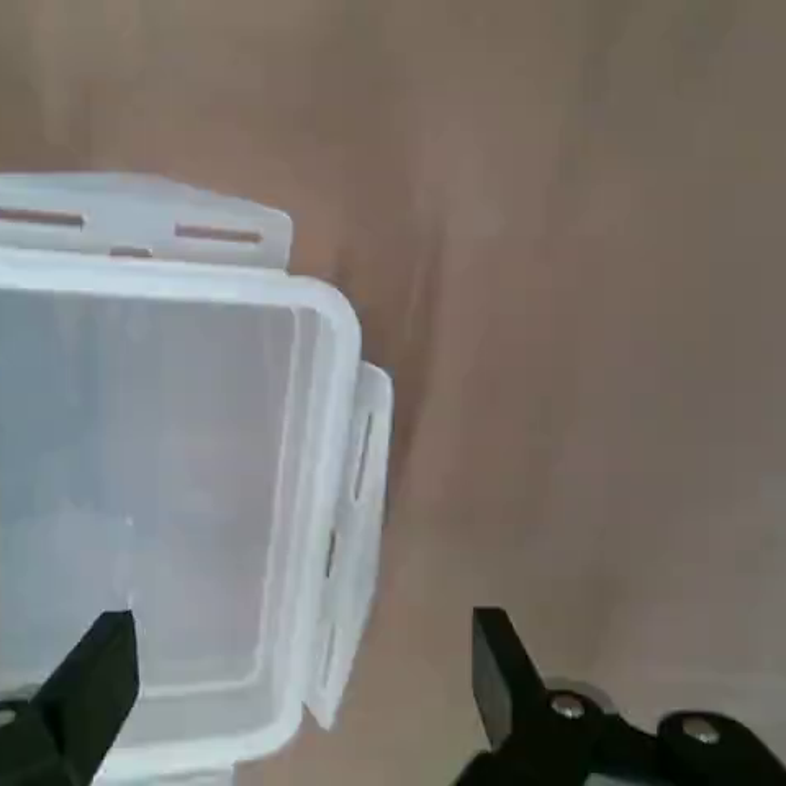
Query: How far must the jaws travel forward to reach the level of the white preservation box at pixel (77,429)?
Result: About 15.2 centimetres.
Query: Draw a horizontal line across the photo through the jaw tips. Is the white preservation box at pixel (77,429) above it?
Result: Yes.
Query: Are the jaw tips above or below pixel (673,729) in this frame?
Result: Above.
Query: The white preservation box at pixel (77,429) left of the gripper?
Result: Yes.
